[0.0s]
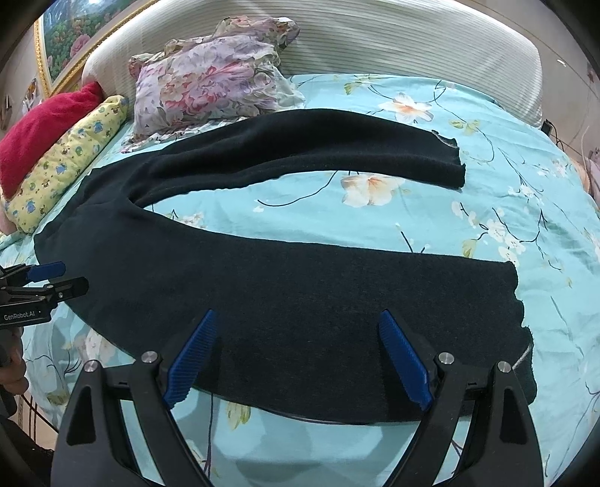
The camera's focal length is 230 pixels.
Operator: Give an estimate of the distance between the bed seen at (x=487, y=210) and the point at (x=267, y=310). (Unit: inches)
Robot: 9.1
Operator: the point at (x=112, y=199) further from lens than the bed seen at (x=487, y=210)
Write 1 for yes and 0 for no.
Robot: 1
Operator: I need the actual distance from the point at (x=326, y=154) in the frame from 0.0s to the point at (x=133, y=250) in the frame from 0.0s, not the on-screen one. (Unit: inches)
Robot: 9.5
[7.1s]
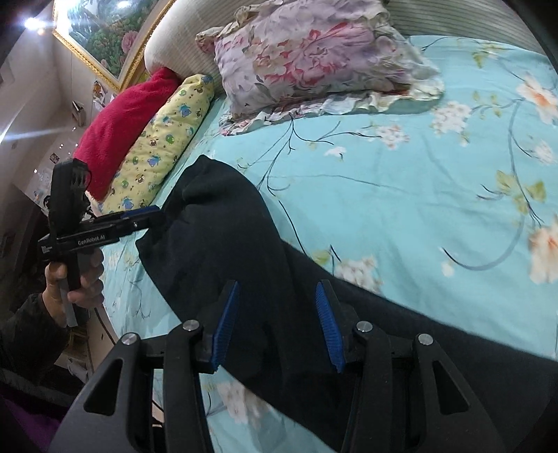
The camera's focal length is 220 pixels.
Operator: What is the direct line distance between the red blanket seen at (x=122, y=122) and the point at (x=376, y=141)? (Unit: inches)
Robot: 24.4
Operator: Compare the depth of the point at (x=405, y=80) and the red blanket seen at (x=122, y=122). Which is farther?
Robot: red blanket seen at (x=122, y=122)
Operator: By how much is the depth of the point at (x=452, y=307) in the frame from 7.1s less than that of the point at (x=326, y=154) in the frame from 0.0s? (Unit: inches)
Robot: 5.6
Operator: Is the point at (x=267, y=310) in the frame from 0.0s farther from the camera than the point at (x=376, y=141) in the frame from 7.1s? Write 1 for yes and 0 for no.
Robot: 0
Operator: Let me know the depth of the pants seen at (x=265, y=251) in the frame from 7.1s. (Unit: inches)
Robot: 8.4
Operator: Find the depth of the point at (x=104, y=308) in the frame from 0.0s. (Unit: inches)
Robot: 6.5
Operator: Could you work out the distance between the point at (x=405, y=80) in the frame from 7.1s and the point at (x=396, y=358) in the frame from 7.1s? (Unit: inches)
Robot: 12.8
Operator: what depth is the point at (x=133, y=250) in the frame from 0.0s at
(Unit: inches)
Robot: 8.0
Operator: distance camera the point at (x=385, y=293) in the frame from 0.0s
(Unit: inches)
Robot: 5.3
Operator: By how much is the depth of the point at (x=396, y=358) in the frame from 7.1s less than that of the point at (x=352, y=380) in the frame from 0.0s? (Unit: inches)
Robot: 1.9
